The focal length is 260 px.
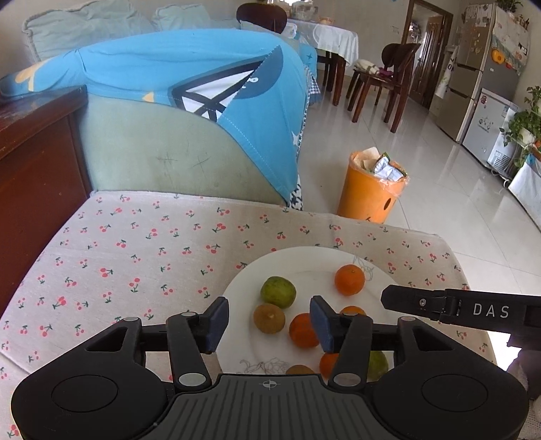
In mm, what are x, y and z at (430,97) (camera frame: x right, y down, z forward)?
(2661, -2109, 3513)

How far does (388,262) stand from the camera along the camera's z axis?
320mm

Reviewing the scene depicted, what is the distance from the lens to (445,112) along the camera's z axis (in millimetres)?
2529

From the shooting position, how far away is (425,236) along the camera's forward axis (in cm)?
37.2

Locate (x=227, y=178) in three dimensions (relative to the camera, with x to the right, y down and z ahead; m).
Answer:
(-0.056, -0.056, 0.344)

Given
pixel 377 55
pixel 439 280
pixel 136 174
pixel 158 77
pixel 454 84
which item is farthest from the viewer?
pixel 377 55

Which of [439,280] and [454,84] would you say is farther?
[454,84]

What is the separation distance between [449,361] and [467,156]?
9.423 ft

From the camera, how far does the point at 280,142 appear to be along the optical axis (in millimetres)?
313

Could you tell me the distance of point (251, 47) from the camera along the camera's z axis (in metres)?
0.244

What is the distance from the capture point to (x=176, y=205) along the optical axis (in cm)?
35.4

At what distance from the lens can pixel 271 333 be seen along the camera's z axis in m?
0.218

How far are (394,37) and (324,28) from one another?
2637 mm

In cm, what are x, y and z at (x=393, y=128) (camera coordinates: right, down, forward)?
(100.3, -76.7, 191.1)

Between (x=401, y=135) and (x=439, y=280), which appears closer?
(x=439, y=280)

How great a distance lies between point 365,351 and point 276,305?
6.76 inches

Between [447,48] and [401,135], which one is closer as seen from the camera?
[401,135]

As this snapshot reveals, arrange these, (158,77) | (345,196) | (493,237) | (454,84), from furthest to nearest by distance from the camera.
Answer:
(454,84) → (493,237) → (345,196) → (158,77)

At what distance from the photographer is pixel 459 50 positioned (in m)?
2.075

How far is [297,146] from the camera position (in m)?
0.337

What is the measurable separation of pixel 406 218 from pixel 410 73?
1435mm

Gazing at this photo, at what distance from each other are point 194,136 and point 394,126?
2.046m

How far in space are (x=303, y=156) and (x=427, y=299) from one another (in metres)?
1.221
